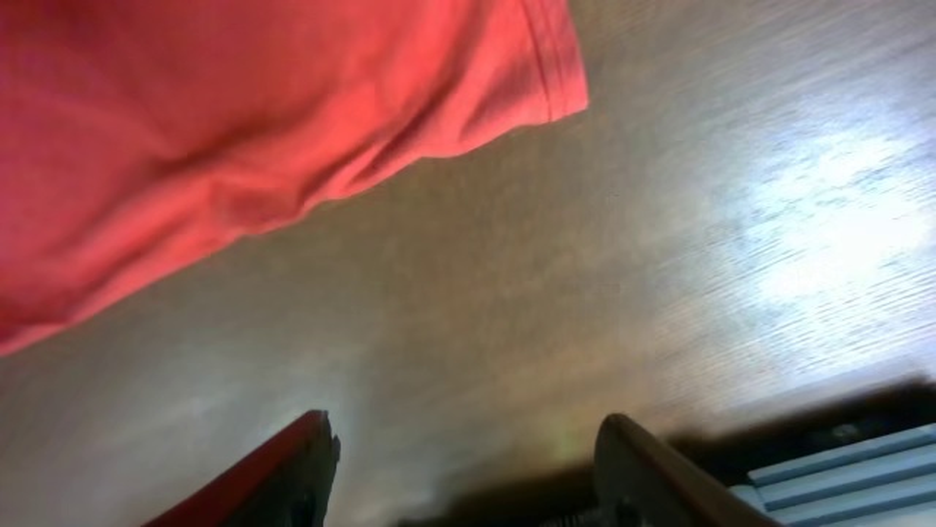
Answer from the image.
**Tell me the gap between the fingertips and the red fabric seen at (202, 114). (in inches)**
7.6

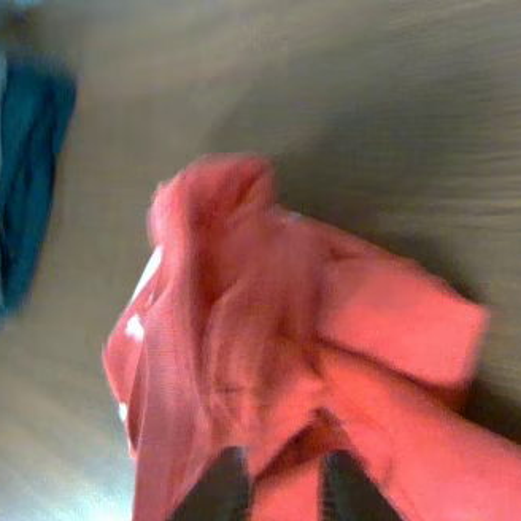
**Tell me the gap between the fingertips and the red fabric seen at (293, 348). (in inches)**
4.9

